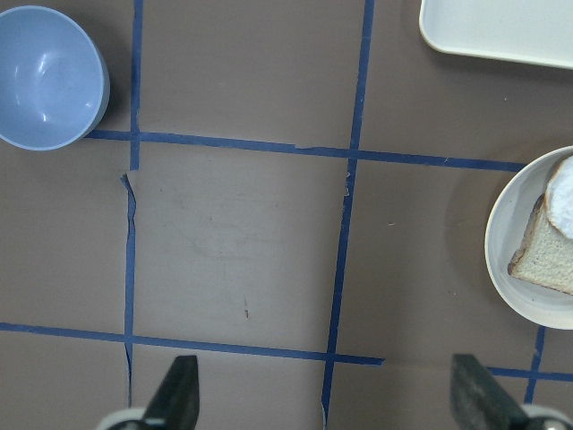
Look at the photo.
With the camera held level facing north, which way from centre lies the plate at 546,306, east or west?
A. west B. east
B.
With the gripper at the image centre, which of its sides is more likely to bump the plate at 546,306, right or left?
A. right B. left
A.
